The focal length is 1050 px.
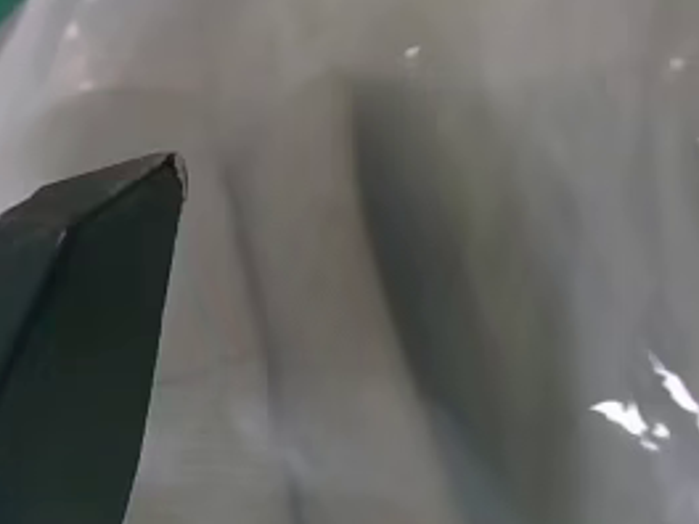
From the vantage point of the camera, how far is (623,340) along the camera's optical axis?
0.442ft

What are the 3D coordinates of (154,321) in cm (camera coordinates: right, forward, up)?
(-1.7, 9.4, -0.5)

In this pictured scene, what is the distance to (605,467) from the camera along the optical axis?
13.6 cm

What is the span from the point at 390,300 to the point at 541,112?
0.132ft

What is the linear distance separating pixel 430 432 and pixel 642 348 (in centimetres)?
3.8

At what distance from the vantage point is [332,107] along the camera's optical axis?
184 millimetres

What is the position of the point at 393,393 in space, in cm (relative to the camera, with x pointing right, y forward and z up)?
(0.7, 16.2, -2.0)

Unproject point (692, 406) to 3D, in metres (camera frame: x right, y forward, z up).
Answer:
(0.041, 0.125, -0.017)

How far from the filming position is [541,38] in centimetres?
15.1

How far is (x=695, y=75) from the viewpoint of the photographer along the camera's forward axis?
12.7 cm

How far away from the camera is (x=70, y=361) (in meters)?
0.07

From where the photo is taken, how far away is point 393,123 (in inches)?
6.92

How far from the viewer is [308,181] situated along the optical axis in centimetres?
18.0

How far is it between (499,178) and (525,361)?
2.7cm

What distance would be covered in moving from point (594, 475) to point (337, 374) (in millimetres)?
45

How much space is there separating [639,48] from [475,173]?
34 millimetres

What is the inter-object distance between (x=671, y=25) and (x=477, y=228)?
43mm

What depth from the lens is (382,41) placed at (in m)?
0.18
